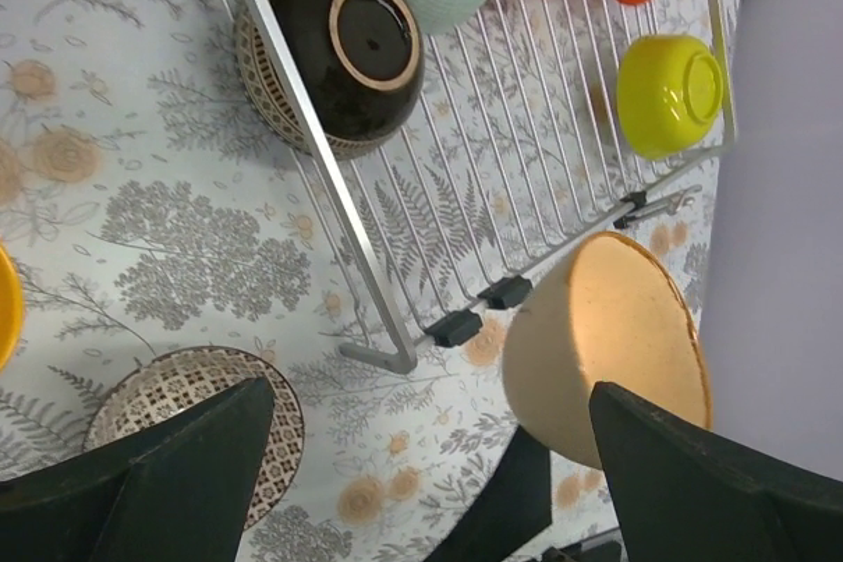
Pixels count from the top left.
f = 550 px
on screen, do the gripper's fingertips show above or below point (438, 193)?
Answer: below
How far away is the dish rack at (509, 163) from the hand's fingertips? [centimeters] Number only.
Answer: 37.5
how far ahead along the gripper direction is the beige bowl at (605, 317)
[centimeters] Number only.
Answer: 7.0
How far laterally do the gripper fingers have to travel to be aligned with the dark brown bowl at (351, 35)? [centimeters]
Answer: 4.2 left
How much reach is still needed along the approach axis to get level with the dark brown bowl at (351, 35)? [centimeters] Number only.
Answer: 20.4
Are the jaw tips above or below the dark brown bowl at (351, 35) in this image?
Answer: below
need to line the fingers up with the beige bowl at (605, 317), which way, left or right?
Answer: right
